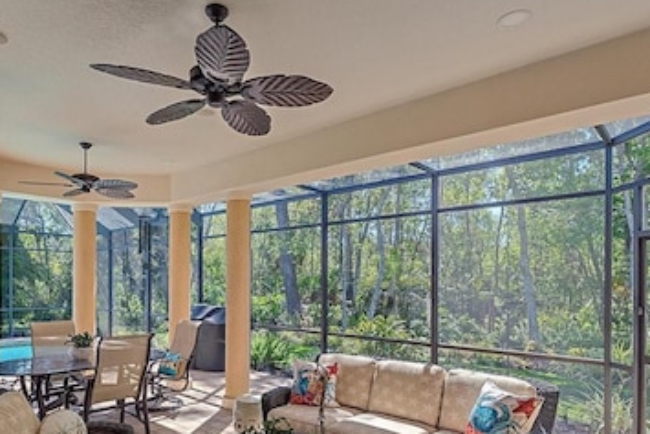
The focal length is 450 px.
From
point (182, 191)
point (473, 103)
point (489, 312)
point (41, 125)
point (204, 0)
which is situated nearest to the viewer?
point (204, 0)

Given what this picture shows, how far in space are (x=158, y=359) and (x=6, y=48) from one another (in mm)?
3290

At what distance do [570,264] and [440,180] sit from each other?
1.75 meters

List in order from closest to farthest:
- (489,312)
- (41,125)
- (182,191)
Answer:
(41,125)
(489,312)
(182,191)

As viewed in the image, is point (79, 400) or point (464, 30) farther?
point (79, 400)

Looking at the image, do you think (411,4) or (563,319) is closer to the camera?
(411,4)

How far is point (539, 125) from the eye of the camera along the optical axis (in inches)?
136

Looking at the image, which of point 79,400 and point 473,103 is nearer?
point 473,103

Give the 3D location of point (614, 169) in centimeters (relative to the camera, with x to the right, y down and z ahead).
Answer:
(269, -39, 469)

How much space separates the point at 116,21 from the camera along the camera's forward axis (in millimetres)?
2680

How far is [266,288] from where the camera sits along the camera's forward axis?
8.04 meters

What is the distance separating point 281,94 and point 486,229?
3688 mm

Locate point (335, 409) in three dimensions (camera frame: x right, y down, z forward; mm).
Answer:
(82, 1713, 3843)

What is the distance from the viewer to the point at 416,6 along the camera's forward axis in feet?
8.80

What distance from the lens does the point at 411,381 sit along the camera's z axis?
374 cm

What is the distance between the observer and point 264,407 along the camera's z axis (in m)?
3.72

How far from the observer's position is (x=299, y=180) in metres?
5.09

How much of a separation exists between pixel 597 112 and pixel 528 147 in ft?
6.70

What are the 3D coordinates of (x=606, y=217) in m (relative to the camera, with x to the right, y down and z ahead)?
(2.67, 0.05, 4.70)

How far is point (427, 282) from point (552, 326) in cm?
150

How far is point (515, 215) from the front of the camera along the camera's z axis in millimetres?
5339

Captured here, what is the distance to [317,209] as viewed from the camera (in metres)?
7.38

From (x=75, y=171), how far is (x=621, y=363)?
6969 millimetres
